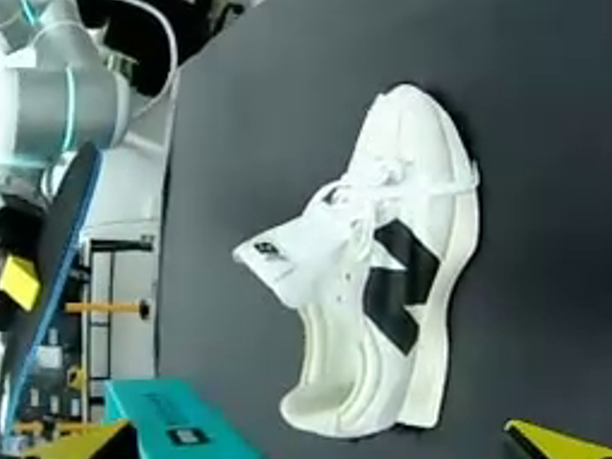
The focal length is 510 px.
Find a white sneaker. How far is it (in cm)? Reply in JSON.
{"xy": [368, 263], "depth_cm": 36.5}
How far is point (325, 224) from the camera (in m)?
0.37
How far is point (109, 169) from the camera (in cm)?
310.6
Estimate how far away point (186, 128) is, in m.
1.04
